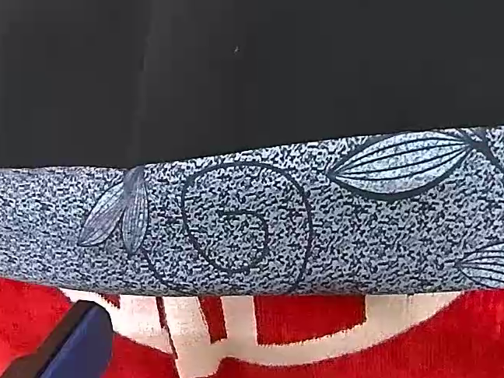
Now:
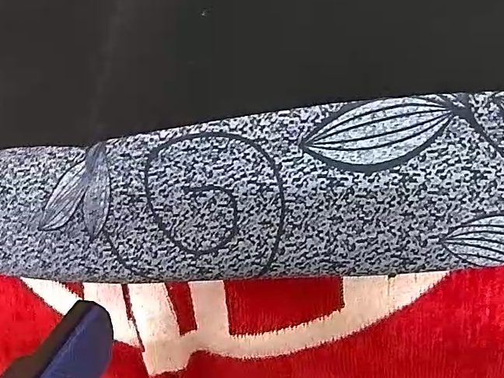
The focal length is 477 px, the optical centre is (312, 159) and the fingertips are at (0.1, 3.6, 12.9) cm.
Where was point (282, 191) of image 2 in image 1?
[310, 217]
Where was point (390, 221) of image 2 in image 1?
[410, 245]
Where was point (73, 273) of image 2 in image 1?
[111, 286]
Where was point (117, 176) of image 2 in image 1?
[154, 199]
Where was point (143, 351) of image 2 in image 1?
[176, 358]
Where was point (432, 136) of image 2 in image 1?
[451, 168]
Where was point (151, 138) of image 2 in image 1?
[187, 165]
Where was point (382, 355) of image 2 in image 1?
[401, 366]
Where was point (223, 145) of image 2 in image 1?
[255, 173]
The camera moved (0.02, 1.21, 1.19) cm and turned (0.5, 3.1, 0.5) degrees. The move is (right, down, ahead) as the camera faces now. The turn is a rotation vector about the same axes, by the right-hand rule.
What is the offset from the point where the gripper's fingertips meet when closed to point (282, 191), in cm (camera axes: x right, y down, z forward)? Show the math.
In image 1: (310, 217)
Lens distortion: small
With the camera's turn undone = (310, 217) rotated by (-0.5, -3.1, -0.5) degrees = (285, 221)
Shift in y = 221 - 191 = 30 px
Pixels from centre = 221 - 159 = 62 px
Depth = (focal length * move down - pixels from centre * move ahead) / shift = (477 * 1.21 - 62 * 1.19) / 30 = (577.17 - 73.78) / 30 = 503.39 / 30 = 16.8 cm
Right of the camera = (x - centre x) * depth / focal length = (282 - 312) * 16.8 / 477 = -1.1 cm
Down from the camera = (y - centre y) * depth / focal length = (191 - 159) * 16.8 / 477 = 1.1 cm
From the fingertips = (right, down, depth) - fingertips = (-1.1, 1.1, 16.8) - (0.1, 3.6, 12.9) = (-1.2, -2.5, 3.9) cm
Between the fingers? no
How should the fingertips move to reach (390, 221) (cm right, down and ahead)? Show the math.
In image 1: (410, 245)
Lens distortion: small
With the camera's turn undone = (410, 245) rotated by (-0.5, -3.1, -0.5) degrees = (384, 248)
Shift in y = 248 - 221 = 27 px
Pixels from centre = 248 - 159 = 89 px
Depth = (focal length * move down - pixels from centre * move ahead) / shift = (477 * 1.21 - 89 * 1.19) / 27 = (577.17 - 105.91) / 27 = 471.26 / 27 = 17.5 cm
Right of the camera = (x - centre x) * depth / focal length = (390 - 312) * 17.5 / 477 = 2.9 cm
Down from the camera = (y - centre y) * depth / focal length = (221 - 159) * 17.5 / 477 = 2.3 cm
From the fingertips = (right, down, depth) - fingertips = (2.9, 2.3, 17.5) - (0.1, 3.6, 12.9) = (2.8, -1.3, 4.6) cm
Between the fingers? no
